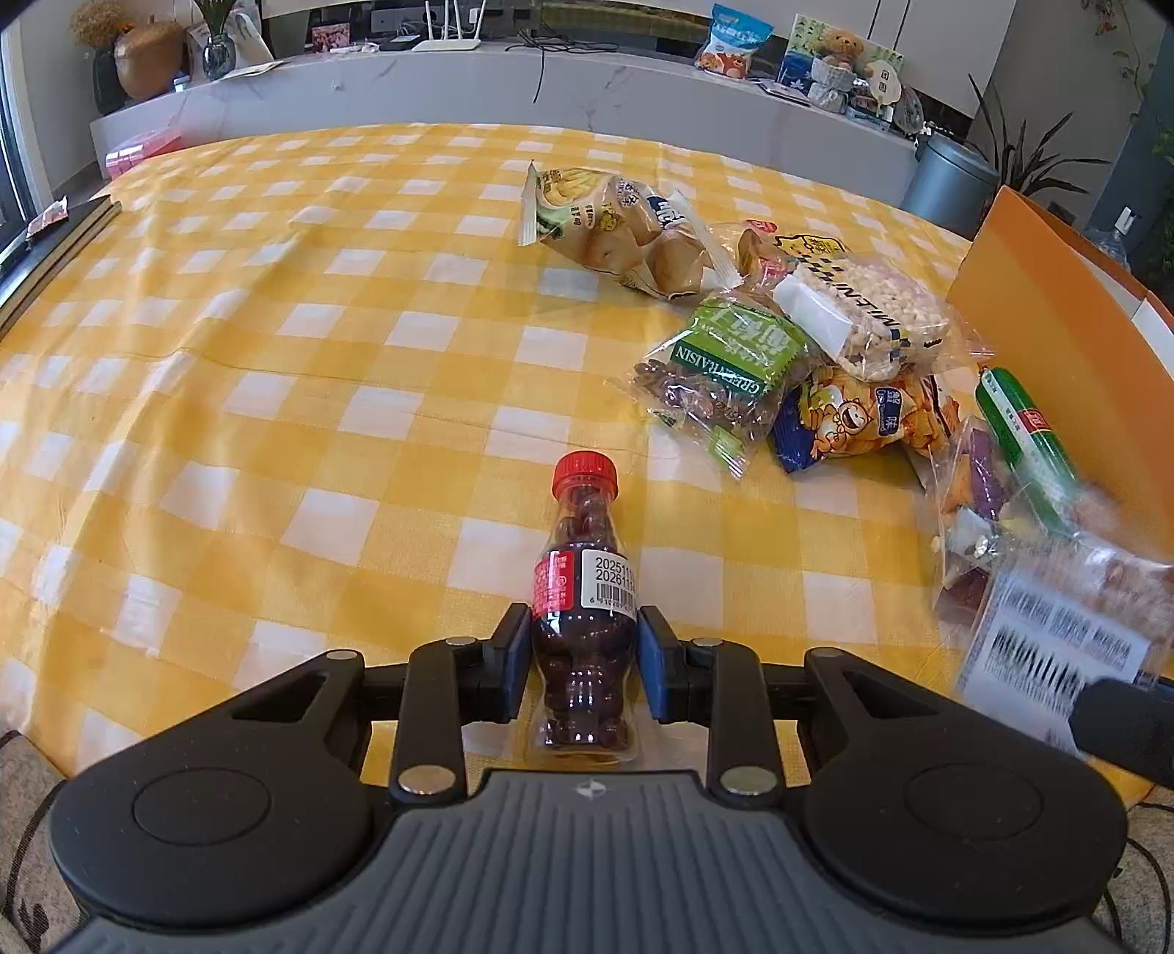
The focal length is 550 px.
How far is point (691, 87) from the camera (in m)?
1.223
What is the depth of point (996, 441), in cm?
16.9
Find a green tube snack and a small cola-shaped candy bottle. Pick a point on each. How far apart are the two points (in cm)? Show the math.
Green tube snack: at (1033, 452), depth ≈ 14.8 cm
Small cola-shaped candy bottle: at (585, 584), depth ≈ 14.0 cm
Offset across the image ≈ 16.4 cm
Depth offset = 14.8 - 14.0 = 0.8 cm
Distance = √(offset across the image² + depth offset²) = √(16.4² + 0.8²) = 16.4 cm
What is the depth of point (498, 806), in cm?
5.6
